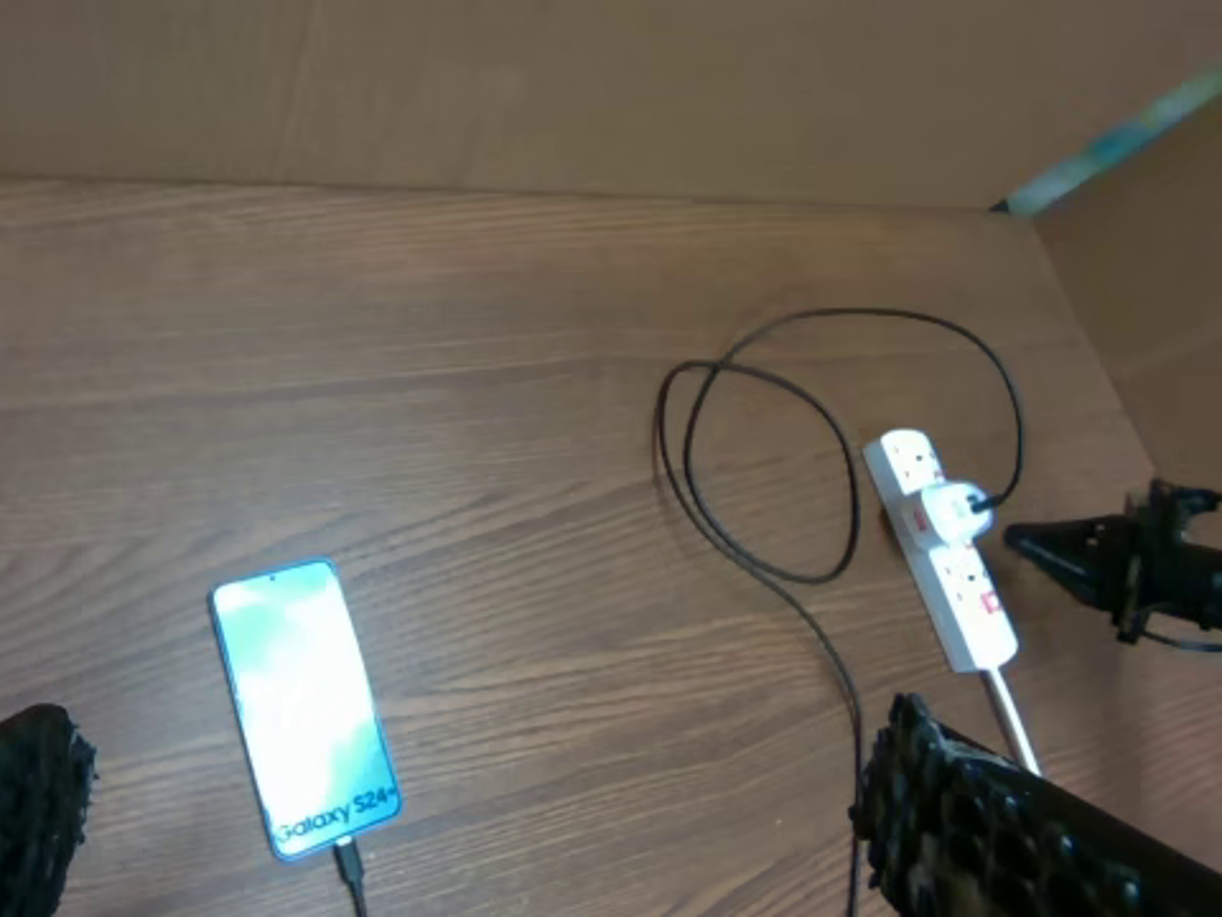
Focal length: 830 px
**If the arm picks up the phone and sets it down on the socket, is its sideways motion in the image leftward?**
No

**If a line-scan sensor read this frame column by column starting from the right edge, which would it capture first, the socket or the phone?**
The socket

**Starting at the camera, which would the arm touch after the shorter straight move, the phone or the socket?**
The phone

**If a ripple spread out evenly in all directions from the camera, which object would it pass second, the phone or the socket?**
The socket

